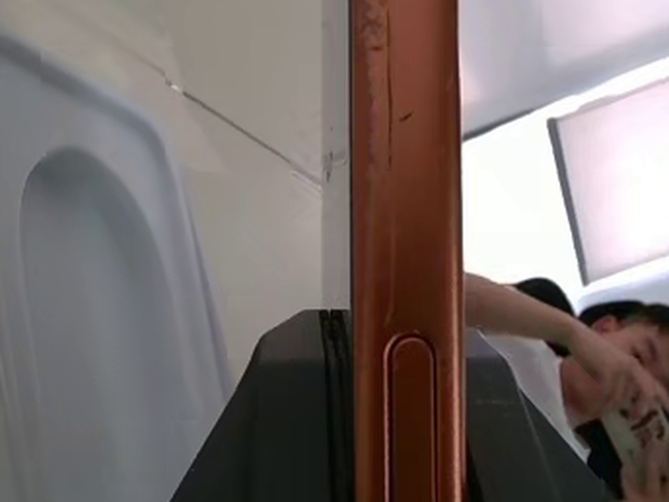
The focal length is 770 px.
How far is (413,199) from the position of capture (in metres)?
0.066

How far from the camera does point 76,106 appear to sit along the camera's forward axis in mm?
227

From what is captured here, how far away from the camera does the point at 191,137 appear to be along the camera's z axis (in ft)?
1.012

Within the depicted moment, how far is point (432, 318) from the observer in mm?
64

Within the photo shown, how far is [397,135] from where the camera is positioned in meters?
0.067

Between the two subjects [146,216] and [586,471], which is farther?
[146,216]

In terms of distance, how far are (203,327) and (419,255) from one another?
19.4 cm

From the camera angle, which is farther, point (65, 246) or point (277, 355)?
point (65, 246)

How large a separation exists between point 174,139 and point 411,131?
23.3cm

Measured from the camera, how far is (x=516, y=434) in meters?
0.071

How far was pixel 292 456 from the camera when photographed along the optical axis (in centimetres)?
6.6

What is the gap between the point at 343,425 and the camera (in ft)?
0.229

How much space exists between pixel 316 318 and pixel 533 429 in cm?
2.9

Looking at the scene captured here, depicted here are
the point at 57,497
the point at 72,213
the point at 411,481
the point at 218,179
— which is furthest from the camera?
the point at 218,179

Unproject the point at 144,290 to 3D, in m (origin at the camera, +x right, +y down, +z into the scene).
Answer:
(-0.056, 0.012, 0.225)

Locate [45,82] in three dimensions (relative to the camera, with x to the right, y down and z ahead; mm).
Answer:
(-82, -48, 214)

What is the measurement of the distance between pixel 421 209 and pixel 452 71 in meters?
0.013

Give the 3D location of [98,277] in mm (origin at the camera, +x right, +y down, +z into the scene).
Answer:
(-64, 7, 205)

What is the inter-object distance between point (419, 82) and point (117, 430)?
14.6 centimetres

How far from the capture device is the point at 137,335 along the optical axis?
213 millimetres

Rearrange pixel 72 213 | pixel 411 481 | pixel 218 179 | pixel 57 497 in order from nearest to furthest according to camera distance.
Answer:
pixel 411 481 < pixel 57 497 < pixel 72 213 < pixel 218 179

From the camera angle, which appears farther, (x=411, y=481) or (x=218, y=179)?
(x=218, y=179)

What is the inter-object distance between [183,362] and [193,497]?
0.172 meters
